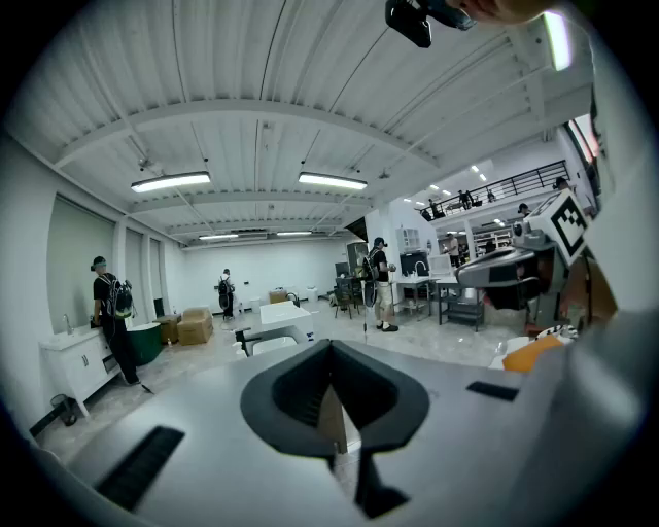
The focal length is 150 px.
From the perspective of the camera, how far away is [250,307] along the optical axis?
213.63 inches

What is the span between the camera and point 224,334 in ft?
10.64

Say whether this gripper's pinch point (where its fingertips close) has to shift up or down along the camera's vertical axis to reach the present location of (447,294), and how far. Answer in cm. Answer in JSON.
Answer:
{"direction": "down", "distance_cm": 55.1}

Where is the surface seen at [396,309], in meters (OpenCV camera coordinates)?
(1.625, 1.109, 3.523)

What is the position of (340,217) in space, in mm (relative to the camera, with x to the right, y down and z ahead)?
(370, -1635, 5381)

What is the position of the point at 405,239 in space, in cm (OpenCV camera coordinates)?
(256.4, -83.3, 496.7)

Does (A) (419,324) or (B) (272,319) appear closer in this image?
(B) (272,319)

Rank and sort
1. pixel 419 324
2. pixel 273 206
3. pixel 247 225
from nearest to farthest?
pixel 419 324
pixel 273 206
pixel 247 225

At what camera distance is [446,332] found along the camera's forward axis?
2.07 metres

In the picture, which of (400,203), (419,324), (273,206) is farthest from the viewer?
(400,203)

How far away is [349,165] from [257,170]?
61.52 inches

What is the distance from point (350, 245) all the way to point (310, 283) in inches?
85.95

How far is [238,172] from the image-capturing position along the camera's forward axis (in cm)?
214.2

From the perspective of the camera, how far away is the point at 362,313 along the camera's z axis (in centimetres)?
390.6

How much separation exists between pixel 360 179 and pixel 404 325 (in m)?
3.09

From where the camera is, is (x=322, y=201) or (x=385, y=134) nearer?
(x=385, y=134)

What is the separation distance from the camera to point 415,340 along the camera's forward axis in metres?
2.12

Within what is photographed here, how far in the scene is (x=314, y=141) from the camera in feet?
5.91

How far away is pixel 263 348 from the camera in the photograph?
1055mm

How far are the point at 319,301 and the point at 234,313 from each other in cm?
321.9

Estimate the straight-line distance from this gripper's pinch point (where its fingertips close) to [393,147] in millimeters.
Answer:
2492

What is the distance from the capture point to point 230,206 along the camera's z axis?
3220 millimetres

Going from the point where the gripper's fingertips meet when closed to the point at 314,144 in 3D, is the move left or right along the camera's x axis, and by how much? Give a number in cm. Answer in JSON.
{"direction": "left", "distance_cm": 22.2}

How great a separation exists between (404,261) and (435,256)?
2.497 ft

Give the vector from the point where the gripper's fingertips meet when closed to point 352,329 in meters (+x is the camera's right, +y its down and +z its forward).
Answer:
(0.450, 1.280, 2.860)

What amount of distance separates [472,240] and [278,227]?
30.044 feet
